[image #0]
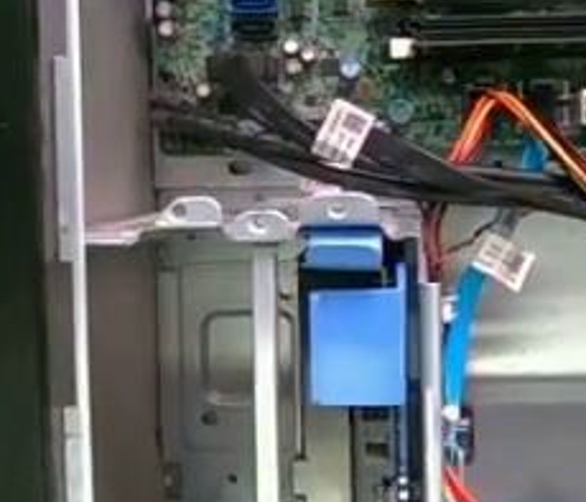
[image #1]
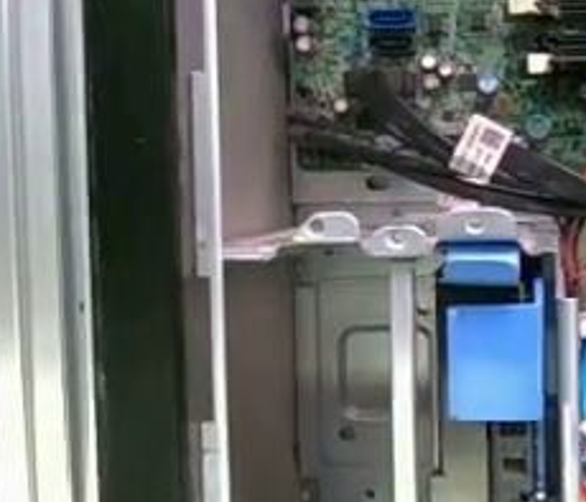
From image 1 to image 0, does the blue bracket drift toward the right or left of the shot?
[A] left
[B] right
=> [A] left
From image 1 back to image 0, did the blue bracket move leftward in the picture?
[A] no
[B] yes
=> [B] yes
